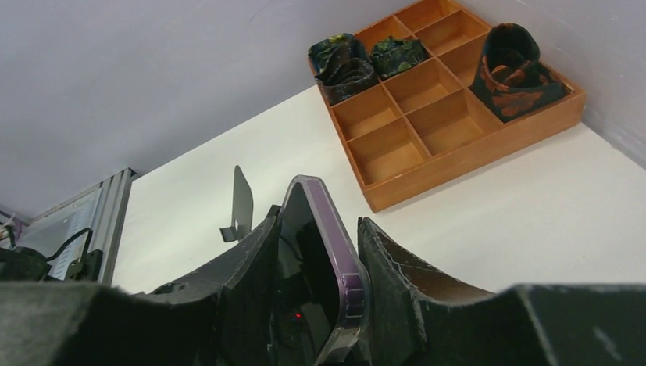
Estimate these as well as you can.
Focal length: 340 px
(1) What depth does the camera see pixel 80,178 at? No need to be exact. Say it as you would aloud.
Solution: seventy-four centimetres
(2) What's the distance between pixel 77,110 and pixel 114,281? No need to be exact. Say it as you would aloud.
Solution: thirty-four centimetres
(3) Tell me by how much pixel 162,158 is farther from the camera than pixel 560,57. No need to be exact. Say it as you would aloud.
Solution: thirty-five centimetres
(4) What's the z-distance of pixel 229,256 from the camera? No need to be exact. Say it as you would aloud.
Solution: ten centimetres
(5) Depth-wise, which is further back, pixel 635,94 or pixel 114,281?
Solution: pixel 114,281
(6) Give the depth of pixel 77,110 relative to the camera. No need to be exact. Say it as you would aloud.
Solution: sixty-three centimetres
